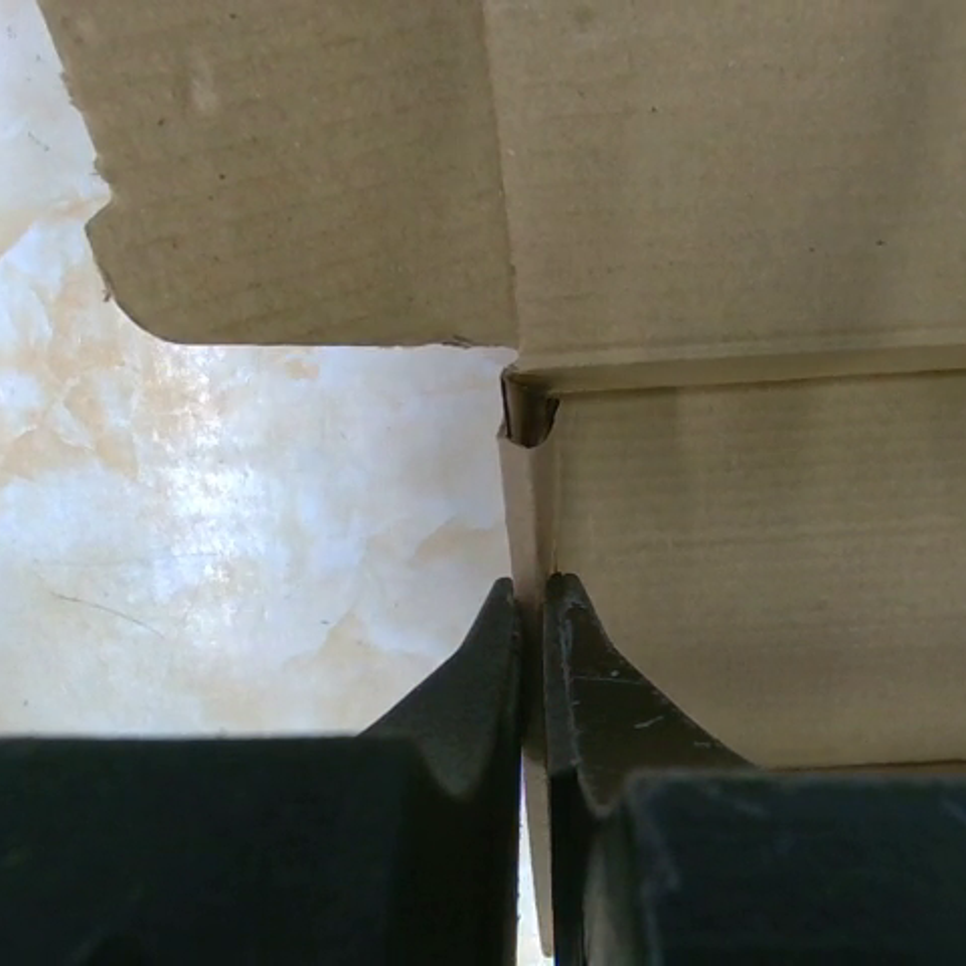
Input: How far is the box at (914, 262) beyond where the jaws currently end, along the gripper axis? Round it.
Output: 0.02 m
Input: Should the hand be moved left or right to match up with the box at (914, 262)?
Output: Right
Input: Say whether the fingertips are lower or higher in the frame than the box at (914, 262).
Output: Lower
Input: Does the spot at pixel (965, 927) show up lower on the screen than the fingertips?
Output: Yes
